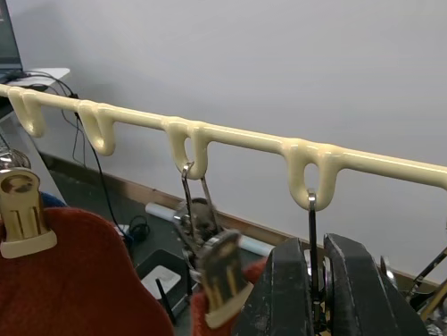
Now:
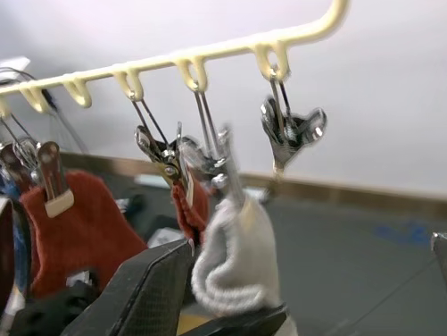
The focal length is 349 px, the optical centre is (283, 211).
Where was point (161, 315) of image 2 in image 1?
on the gripper
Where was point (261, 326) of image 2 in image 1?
moved
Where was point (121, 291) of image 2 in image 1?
on the gripper
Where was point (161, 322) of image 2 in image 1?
on the gripper
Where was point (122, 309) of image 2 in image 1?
on the gripper
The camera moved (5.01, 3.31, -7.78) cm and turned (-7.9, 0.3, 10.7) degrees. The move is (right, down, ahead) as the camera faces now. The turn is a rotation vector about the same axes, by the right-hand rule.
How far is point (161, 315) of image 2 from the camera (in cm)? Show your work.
Match in image 1: it moves with the camera, so can't triangulate
Estimated depth ≈ 7.8 cm
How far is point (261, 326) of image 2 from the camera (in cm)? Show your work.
Match in image 1: it moved, so can't triangulate
Estimated depth ≈ 14.3 cm
